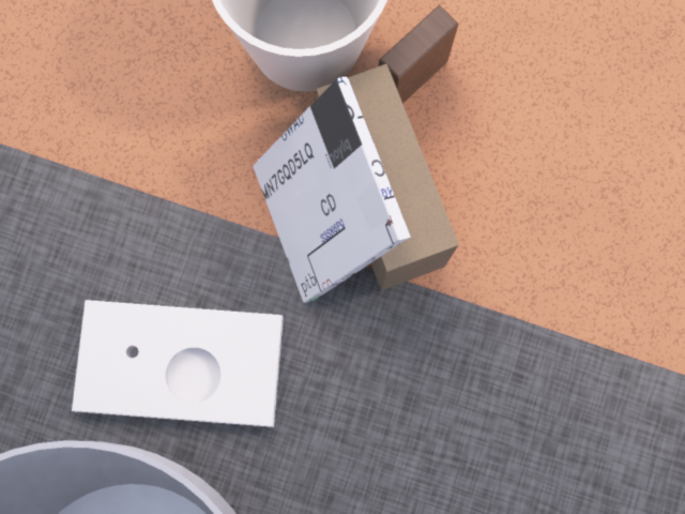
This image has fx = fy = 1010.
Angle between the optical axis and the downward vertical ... 10 degrees
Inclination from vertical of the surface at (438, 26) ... 90 degrees
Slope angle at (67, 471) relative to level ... 77 degrees
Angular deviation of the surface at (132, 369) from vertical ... 90 degrees
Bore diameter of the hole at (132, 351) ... 6 mm
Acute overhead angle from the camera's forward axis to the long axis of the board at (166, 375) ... 87 degrees
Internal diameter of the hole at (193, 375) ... 26 mm
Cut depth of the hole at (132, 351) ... 9 mm
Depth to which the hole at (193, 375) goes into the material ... 6 mm
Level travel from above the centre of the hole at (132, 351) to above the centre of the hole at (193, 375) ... 31 mm
